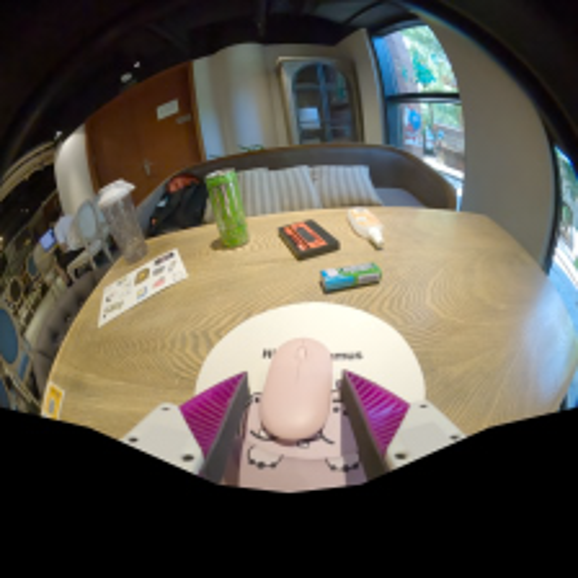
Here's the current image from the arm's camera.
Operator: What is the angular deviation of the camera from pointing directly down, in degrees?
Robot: 50 degrees
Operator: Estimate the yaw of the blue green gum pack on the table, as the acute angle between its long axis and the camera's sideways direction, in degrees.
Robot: 7 degrees
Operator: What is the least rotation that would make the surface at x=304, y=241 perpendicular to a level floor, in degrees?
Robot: 89 degrees
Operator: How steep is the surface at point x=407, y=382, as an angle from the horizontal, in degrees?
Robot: 1 degree
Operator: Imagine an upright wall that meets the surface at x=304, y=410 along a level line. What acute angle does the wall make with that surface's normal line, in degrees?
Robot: 10 degrees
